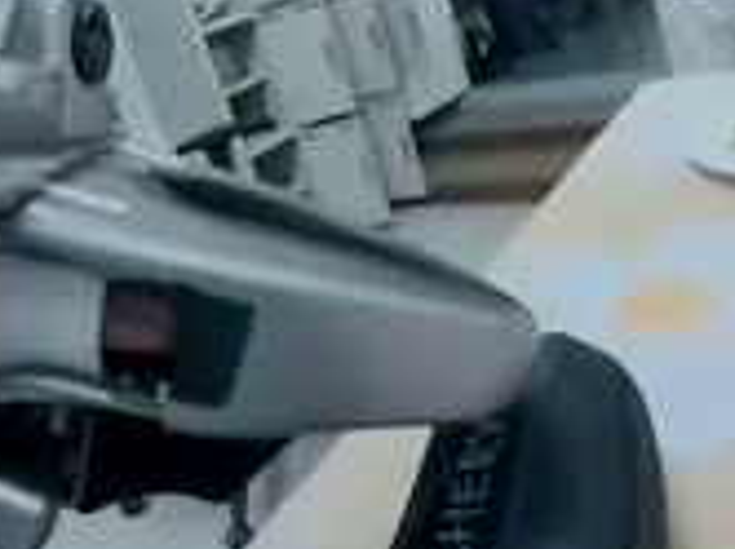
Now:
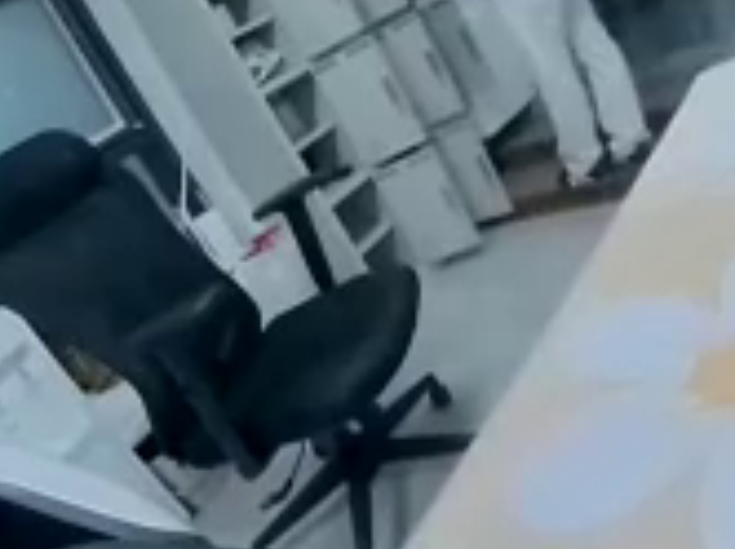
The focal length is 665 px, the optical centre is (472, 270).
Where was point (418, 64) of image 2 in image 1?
[361, 34]
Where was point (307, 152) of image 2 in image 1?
[235, 99]
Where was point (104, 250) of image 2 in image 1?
hidden
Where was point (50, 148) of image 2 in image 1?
out of view
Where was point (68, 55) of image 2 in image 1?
out of view
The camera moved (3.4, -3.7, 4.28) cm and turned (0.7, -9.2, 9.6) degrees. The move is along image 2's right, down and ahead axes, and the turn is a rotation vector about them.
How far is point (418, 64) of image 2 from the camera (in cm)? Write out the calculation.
Match in image 1: (361, 34)
Lens distortion: too large to triangulate
Depth ≈ 243.5 cm
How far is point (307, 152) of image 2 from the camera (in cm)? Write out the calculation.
Match in image 1: (235, 99)
Lens distortion: too large to triangulate
Depth ≈ 236.0 cm
